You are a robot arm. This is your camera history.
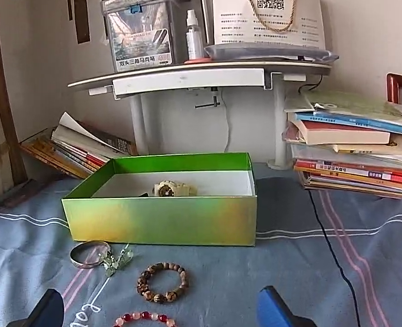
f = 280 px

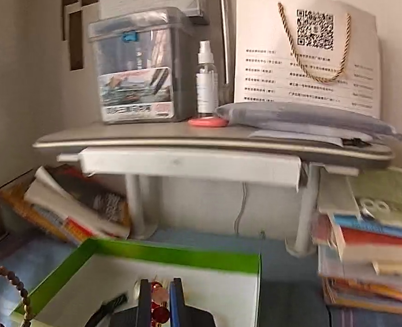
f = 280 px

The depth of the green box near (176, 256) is 402mm.
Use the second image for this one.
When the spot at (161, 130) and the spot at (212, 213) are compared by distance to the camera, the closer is the spot at (161, 130).
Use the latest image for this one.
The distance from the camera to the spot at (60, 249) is 498mm.
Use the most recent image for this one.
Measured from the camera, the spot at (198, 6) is 438mm away.
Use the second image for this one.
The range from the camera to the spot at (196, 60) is 427mm.
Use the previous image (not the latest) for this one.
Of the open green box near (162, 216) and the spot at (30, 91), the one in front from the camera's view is the open green box near (162, 216).
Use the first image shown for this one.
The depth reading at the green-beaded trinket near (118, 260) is 345mm.
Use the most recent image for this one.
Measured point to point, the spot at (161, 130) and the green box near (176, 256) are 185mm apart.
